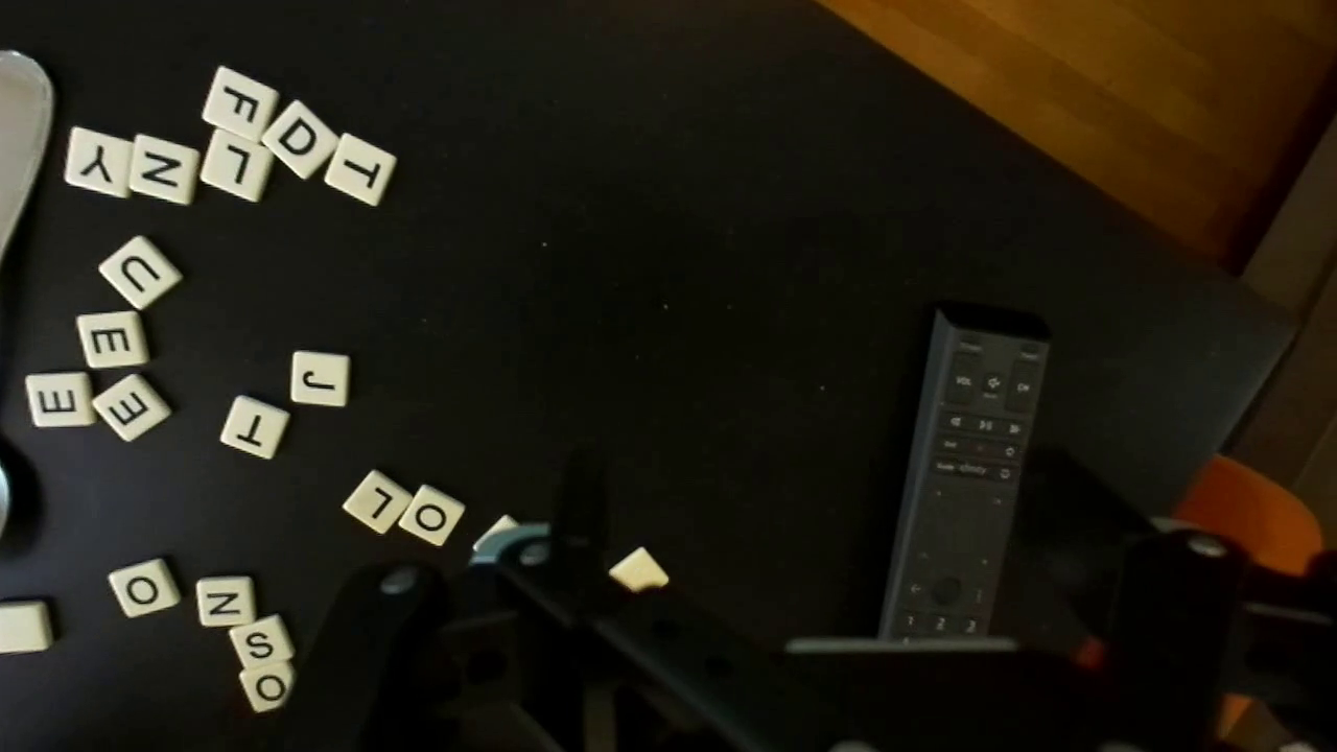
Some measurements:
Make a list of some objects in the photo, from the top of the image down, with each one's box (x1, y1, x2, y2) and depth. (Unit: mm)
metal spoon: [0, 51, 54, 537], 251 mm
white letter tile: [202, 66, 279, 142], 260 mm
white letter tile: [262, 101, 338, 180], 264 mm
white letter tile: [65, 127, 133, 198], 258 mm
white letter tile: [201, 130, 274, 202], 264 mm
white letter tile: [325, 134, 397, 206], 269 mm
white letter tile: [130, 135, 200, 205], 261 mm
white letter tile: [98, 236, 182, 310], 268 mm
black remote control: [878, 306, 1049, 638], 305 mm
white letter tile: [76, 311, 149, 369], 272 mm
white letter tile: [290, 351, 351, 407], 283 mm
white letter tile: [25, 372, 96, 428], 274 mm
white letter tile: [93, 374, 171, 442], 278 mm
white letter tile: [220, 396, 289, 460], 285 mm
orange chair: [1077, 455, 1322, 736], 715 mm
white letter tile: [343, 470, 413, 535], 298 mm
white letter tile: [398, 485, 466, 547], 302 mm
white letter tile: [109, 559, 180, 618], 294 mm
white letter tile: [196, 577, 256, 628], 299 mm
white letter tile: [229, 614, 295, 668], 305 mm

